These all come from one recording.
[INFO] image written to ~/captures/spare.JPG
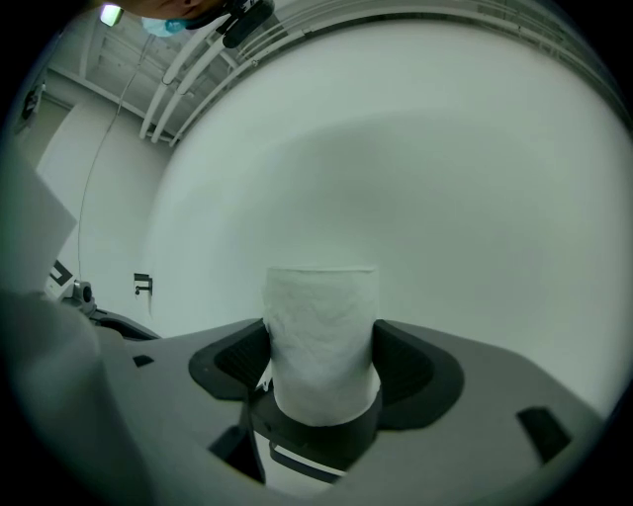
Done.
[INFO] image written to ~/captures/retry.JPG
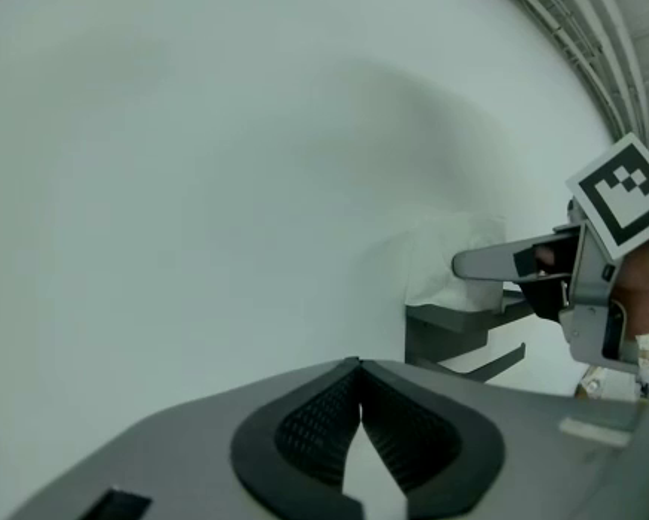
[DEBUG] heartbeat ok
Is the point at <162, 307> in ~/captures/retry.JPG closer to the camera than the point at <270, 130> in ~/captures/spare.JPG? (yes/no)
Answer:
Yes.
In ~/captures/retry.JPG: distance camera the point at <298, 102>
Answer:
Roughly 221 millimetres.
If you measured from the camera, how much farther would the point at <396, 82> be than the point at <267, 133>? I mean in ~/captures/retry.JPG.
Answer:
Roughly 36 millimetres.
